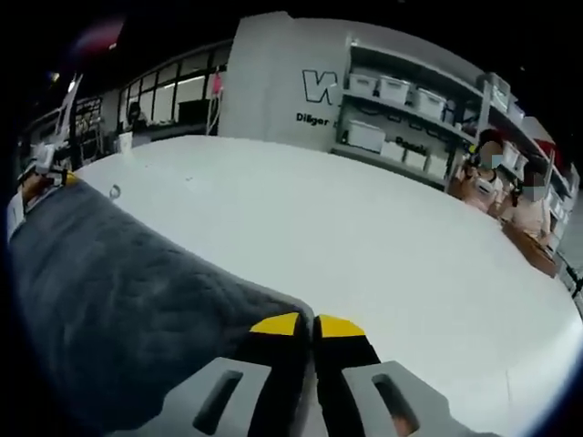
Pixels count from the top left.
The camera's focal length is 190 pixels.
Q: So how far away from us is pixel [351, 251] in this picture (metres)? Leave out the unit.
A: 0.202
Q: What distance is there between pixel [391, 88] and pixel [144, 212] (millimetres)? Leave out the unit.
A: 1939
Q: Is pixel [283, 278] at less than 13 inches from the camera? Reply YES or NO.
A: YES.
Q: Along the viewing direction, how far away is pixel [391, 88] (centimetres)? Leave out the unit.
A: 128.1
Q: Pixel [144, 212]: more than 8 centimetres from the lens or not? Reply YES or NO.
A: YES.
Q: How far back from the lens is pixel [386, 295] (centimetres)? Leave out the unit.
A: 15.3
